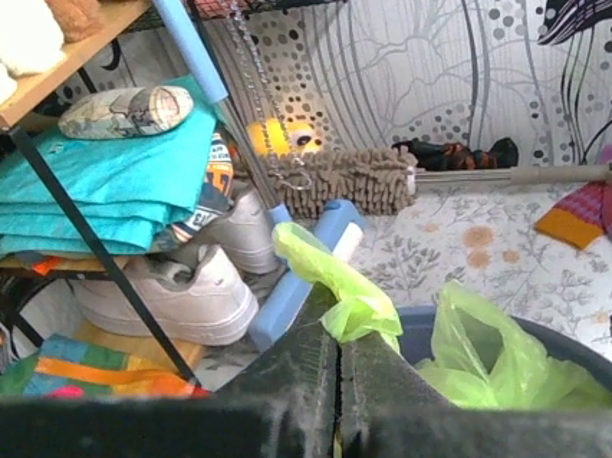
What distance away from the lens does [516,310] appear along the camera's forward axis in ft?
2.017

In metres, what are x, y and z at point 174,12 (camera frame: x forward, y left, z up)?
(0.562, 0.129, 0.214)

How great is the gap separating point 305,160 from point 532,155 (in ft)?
1.157

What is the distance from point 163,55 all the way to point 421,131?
1.452 feet

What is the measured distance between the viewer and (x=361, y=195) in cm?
79.1

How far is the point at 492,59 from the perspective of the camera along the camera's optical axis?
76.9 cm

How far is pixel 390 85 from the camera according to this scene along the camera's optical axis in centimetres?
85.9

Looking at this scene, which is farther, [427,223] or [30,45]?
[427,223]

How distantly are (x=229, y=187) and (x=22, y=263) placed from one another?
8.69 inches

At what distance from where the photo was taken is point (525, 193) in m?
0.750

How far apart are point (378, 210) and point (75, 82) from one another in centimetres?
46.1

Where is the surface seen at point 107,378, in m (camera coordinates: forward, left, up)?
(0.653, 0.228, -0.172)

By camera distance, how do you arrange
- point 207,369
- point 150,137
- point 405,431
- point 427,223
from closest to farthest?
1. point 405,431
2. point 150,137
3. point 207,369
4. point 427,223

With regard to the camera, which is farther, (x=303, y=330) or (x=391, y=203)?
(x=391, y=203)

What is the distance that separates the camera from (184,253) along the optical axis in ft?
2.196

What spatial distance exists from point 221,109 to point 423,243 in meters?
0.316

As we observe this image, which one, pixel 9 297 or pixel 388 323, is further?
pixel 9 297

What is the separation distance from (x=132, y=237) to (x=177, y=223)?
4.9cm

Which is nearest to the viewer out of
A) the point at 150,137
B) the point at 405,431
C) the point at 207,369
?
the point at 405,431

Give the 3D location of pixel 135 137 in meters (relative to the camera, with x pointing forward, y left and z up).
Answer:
(0.588, 0.174, 0.094)

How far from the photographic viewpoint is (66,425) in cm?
3.4

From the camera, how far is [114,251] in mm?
531

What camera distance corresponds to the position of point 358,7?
0.791 meters
